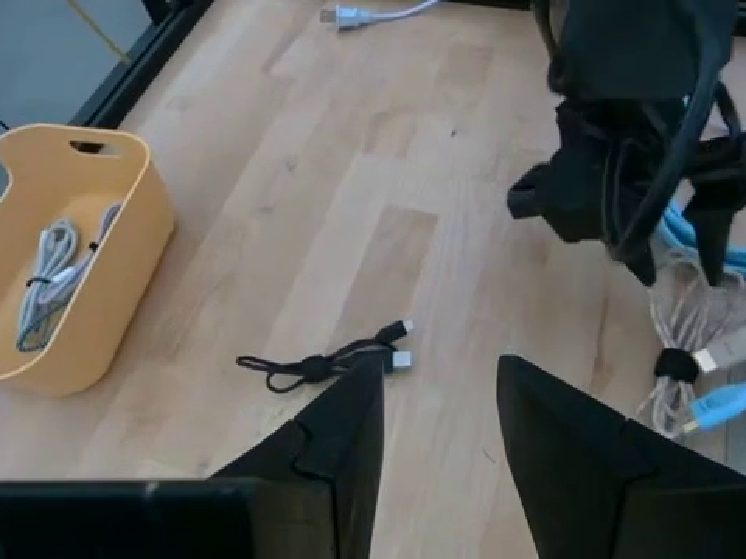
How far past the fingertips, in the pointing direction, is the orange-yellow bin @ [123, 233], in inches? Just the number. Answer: 10.0
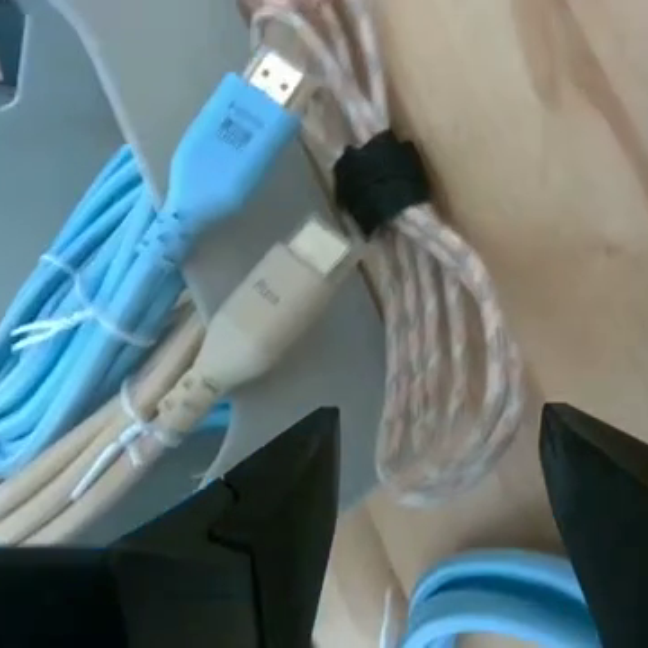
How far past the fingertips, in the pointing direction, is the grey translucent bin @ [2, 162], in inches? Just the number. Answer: 6.2
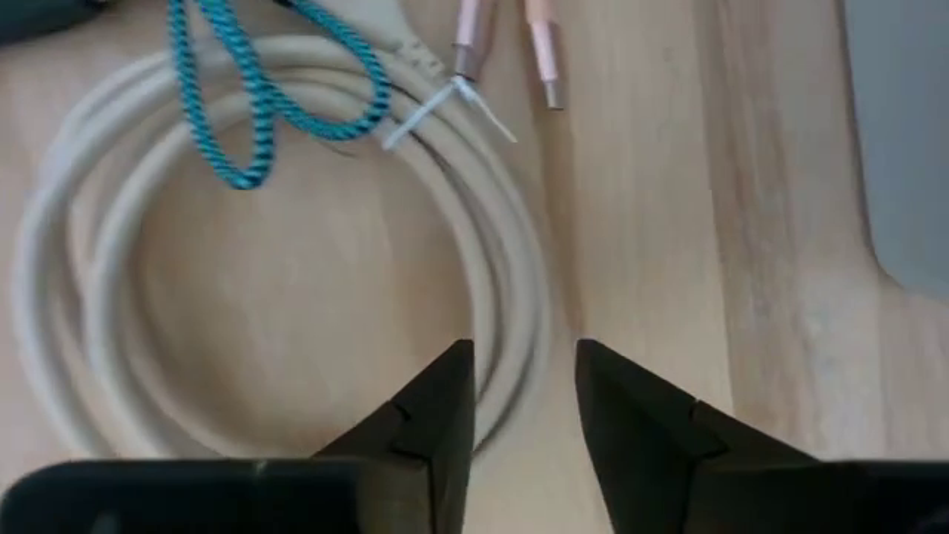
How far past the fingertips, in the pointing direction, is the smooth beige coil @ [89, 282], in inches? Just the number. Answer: 0.6
